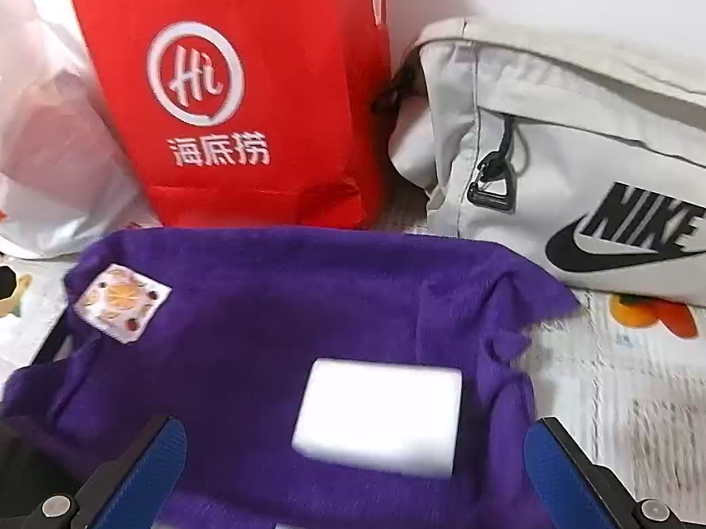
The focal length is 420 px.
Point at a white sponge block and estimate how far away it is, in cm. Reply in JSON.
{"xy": [378, 427], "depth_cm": 19.4}
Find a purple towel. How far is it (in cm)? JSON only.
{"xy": [280, 315], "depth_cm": 29.5}
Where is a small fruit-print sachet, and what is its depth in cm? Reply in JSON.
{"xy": [120, 303], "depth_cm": 30.4}
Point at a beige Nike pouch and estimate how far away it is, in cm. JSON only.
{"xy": [606, 166], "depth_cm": 21.8}
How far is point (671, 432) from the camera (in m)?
0.20
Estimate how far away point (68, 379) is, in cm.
26.4
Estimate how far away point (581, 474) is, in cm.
7.8
